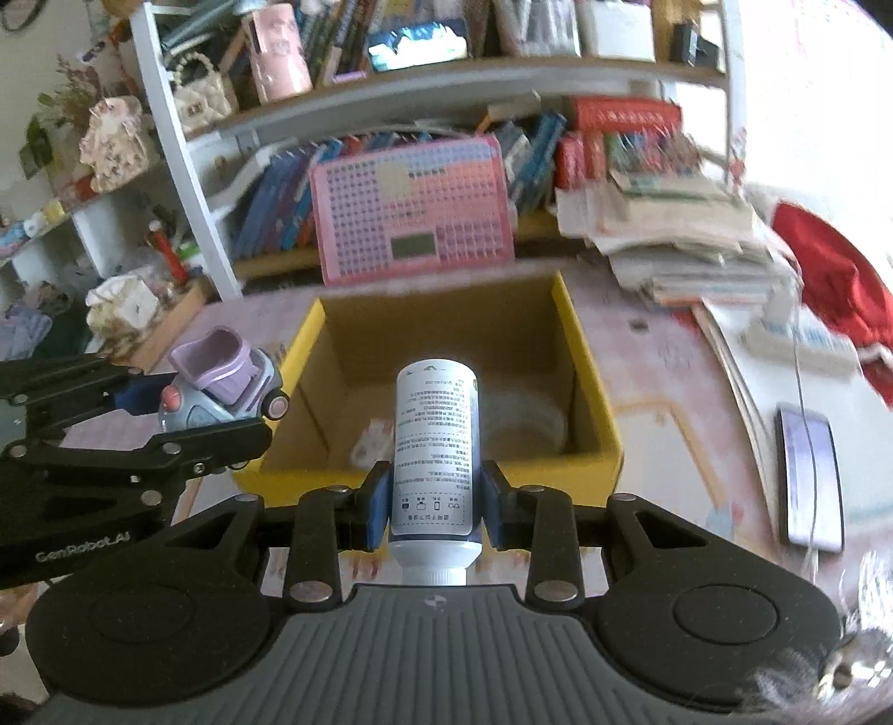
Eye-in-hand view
**Question:** Distance from camera: which is greater, the yellow box or the white bottle? Reply in plain English.
**Answer:** When the yellow box and the white bottle are compared by camera distance, the farther is the yellow box.

**Question:** I'm wondering whether the white bottle is less wide than 4 cm. True or false?
**Answer:** True

